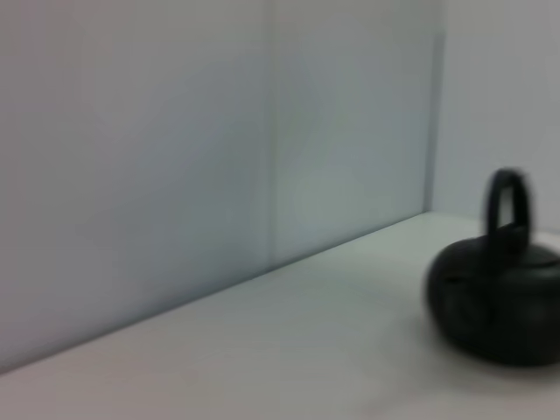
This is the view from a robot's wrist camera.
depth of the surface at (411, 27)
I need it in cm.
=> I'd say 78.6 cm.
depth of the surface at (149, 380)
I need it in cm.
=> I'd say 40.7 cm.
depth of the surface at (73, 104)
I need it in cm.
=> I'd say 43.1 cm.
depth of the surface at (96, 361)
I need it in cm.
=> I'd say 43.2 cm.
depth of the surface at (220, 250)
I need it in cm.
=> I'd say 58.1 cm.
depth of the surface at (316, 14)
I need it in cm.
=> I'd say 62.5 cm.
